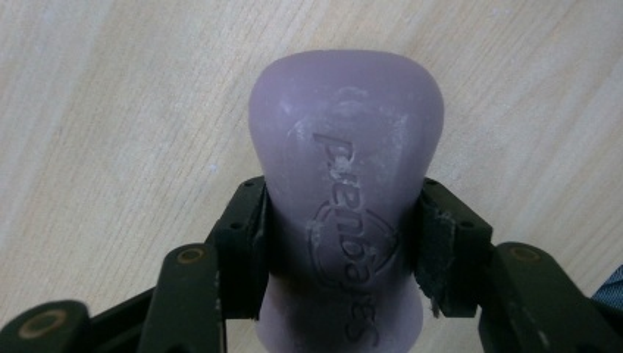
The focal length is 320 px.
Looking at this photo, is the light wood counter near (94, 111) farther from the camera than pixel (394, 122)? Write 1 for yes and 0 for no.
1
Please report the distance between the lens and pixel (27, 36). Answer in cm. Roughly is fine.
around 10cm
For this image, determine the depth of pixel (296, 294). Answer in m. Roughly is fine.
around 0.07m
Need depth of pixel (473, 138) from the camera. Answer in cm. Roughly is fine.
around 10cm
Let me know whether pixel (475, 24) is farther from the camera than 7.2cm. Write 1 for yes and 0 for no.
1
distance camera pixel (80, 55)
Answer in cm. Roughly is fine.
around 10cm
